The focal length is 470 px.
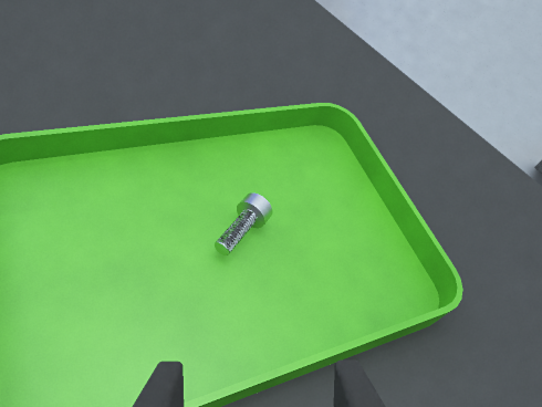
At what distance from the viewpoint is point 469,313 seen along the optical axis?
0.335 meters

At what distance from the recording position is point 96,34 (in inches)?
16.03

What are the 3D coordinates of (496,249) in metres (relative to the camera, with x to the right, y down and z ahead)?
(0.184, 0.038, 0.380)

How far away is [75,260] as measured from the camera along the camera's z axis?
0.280 meters

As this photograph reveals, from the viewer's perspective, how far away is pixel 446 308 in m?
0.301

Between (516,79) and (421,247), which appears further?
(516,79)

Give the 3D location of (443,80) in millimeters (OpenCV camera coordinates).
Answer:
(756, -542, 2044)

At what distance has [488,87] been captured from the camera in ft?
6.904

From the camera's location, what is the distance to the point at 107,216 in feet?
0.994

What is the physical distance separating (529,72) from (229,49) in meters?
2.319

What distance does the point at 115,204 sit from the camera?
0.310 m

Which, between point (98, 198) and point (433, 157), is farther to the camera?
point (433, 157)

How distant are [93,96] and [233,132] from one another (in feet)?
0.368

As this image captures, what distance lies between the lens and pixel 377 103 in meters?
0.454

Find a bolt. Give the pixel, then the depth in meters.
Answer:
(248, 217), 0.311 meters

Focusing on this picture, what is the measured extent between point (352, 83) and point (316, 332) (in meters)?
0.267

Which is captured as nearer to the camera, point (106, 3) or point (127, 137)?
point (127, 137)

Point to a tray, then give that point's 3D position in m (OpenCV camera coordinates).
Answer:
(157, 275), at (-0.070, 0.045, 0.288)

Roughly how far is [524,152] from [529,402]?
1.831 metres
